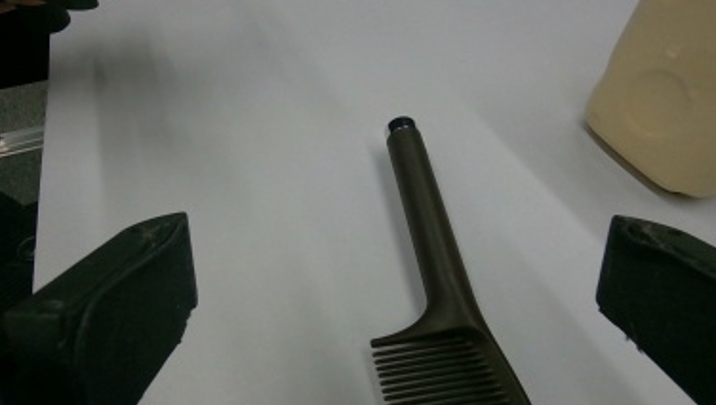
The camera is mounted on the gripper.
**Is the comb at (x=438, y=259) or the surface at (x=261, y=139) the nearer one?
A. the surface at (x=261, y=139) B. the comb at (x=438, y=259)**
B

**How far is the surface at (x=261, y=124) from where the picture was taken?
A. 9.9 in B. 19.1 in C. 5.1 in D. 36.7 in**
A

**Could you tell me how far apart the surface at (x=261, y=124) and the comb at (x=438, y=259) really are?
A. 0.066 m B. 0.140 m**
B

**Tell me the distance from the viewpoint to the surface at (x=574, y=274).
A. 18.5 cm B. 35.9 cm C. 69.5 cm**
A

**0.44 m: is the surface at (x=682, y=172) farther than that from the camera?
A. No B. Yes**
A

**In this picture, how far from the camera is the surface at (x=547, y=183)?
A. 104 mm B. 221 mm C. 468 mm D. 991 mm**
B

